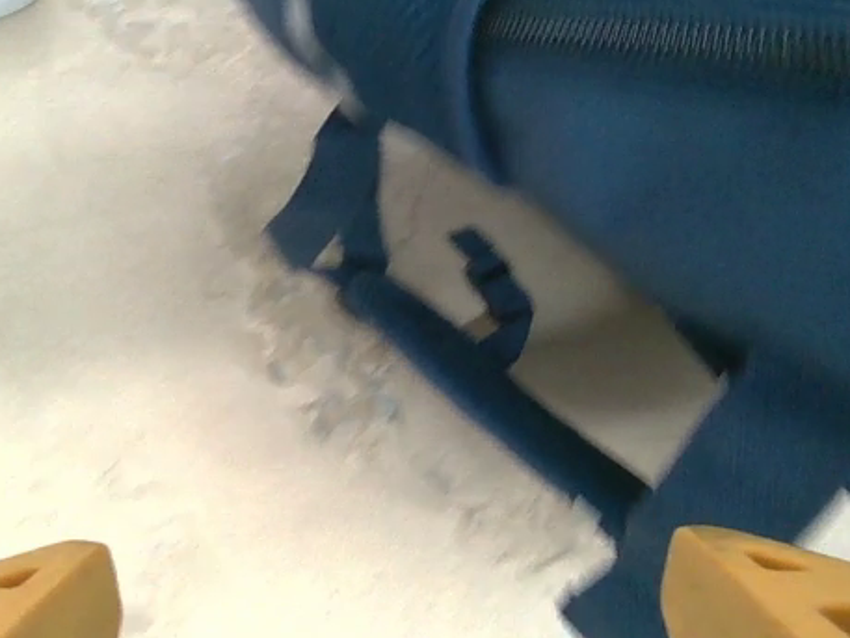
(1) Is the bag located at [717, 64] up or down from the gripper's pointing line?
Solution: up
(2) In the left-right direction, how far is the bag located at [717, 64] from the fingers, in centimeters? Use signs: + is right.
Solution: 5.7
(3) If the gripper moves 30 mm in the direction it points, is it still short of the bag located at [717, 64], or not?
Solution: Yes
